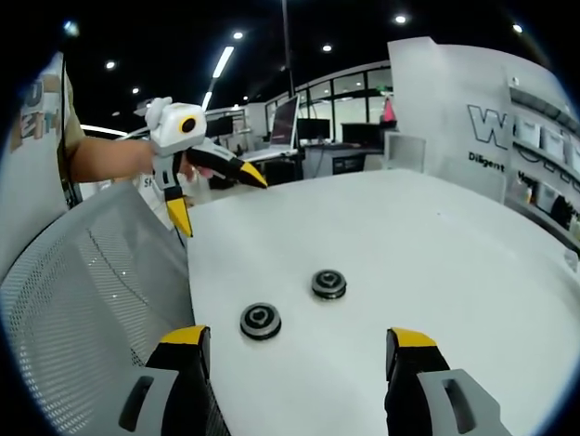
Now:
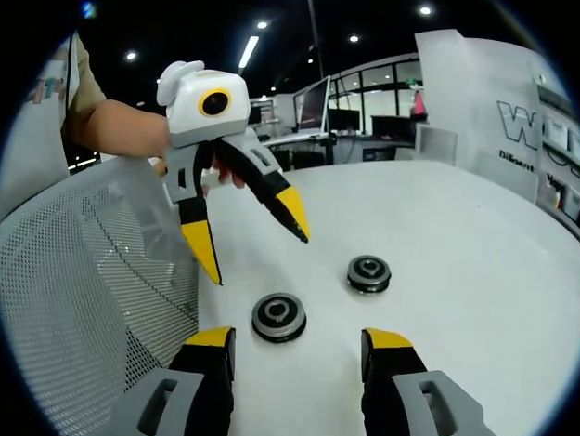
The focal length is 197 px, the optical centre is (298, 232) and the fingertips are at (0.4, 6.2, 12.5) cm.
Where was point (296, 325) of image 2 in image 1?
[274, 326]
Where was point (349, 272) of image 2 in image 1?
[312, 284]
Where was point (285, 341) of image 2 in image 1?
[266, 339]
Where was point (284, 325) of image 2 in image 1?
[265, 326]
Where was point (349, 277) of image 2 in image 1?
[312, 287]
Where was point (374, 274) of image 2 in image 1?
[332, 284]
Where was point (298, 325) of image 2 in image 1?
[275, 326]
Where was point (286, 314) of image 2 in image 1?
[265, 318]
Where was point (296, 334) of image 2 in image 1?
[274, 332]
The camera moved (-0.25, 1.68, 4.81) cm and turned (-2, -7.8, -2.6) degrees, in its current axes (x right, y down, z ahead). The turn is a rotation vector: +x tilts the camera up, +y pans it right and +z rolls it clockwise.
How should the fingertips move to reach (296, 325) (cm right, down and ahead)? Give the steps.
Same point in image 1: (274, 326)
Lens distortion: small
Corrected for the turn = (274, 326) rotated by (2, 7.8, 2.6) degrees = (297, 316)
Parallax in y = 316 - 325 = -9 px, too small to triangulate
Estimated depth ~ 13.5 cm
Right of the camera ~ -0.1 cm
Down from the camera ~ 7.0 cm
Offset = (right, down, depth) - fingertips = (-0.1, 7.0, 13.5) - (0.4, 6.2, 12.5) = (-0.5, 0.8, 1.0) cm
Would the fingertips close on that exact spot? maybe
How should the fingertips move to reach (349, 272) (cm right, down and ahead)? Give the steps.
Same point in image 1: (312, 284)
Lens distortion: too large to triangulate
Estimated depth ~ 17.7 cm
Right of the camera ~ 4.8 cm
Down from the camera ~ 3.8 cm
Offset = (right, down, depth) - fingertips = (4.8, 3.8, 17.7) - (0.4, 6.2, 12.5) = (4.4, -2.4, 5.2) cm
Would the fingertips close on that exact spot? no
